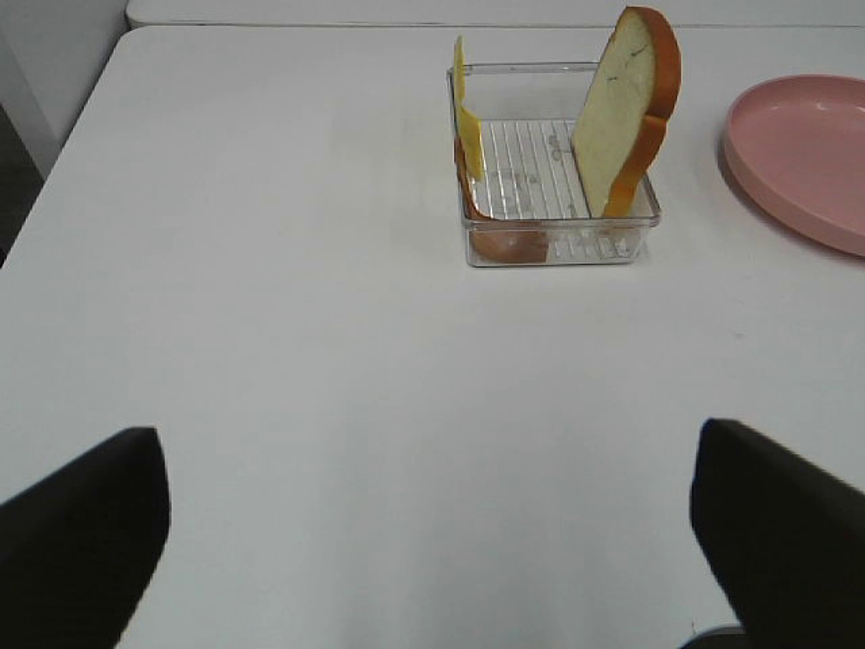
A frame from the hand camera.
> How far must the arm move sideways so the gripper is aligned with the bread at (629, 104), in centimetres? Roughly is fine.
14 centimetres to the right
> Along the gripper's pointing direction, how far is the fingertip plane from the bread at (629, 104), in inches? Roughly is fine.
14 inches
